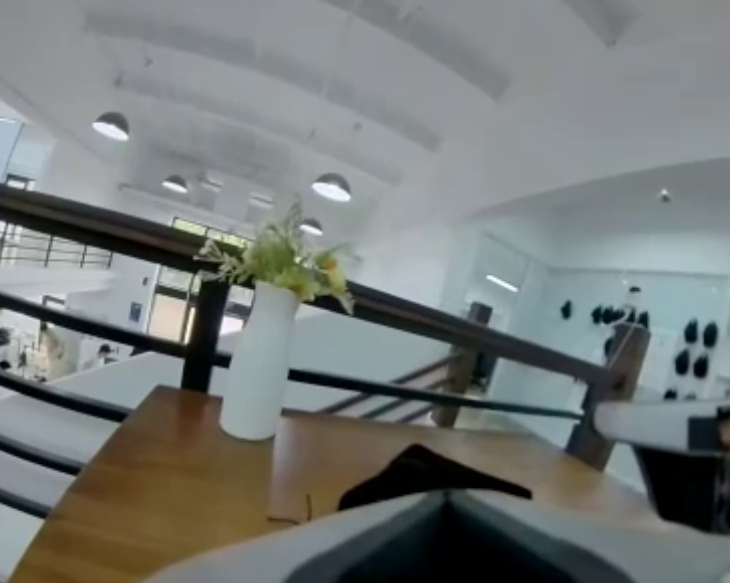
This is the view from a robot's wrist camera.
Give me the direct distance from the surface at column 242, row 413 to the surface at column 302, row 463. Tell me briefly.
Straight line: 128 mm.
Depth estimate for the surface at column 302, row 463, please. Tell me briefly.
Maybe 429 mm.
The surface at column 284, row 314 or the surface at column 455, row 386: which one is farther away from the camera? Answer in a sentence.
That's the surface at column 455, row 386.
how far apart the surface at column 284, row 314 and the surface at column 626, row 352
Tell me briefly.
About 1896 mm, straight-line.
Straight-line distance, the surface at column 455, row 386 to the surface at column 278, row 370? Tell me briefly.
About 2473 mm apart.
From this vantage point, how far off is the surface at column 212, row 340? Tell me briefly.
Estimated at 697 mm.
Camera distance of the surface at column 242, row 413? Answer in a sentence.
It's about 468 mm away.
